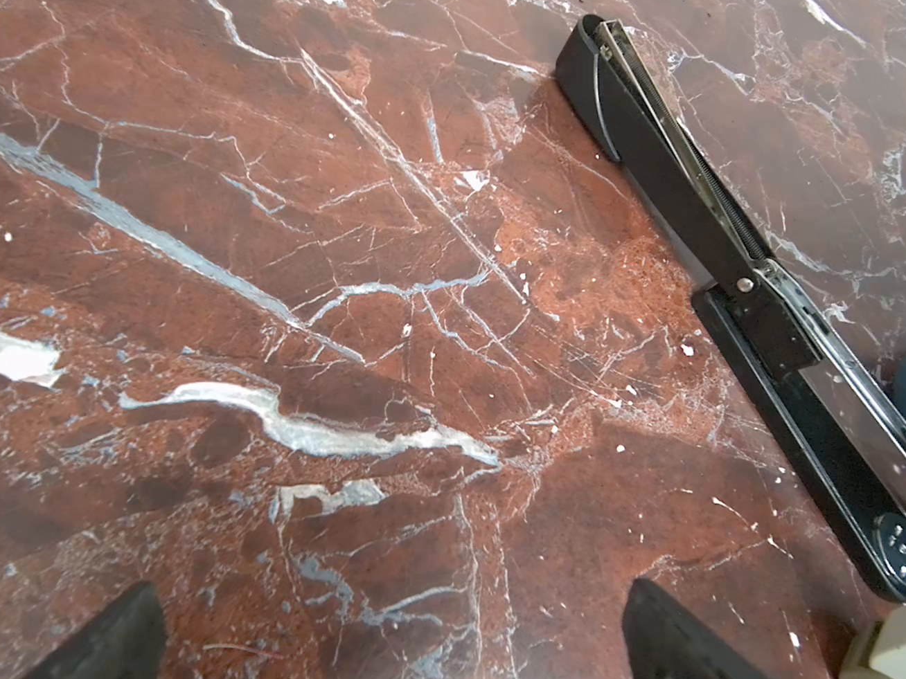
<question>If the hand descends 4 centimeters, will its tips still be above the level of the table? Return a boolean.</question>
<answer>True</answer>
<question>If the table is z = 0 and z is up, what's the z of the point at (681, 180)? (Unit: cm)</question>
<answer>2.4 centimeters</answer>
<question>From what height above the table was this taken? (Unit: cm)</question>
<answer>15.7 centimeters</answer>
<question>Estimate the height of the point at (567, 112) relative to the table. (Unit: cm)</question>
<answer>0.0 centimeters</answer>
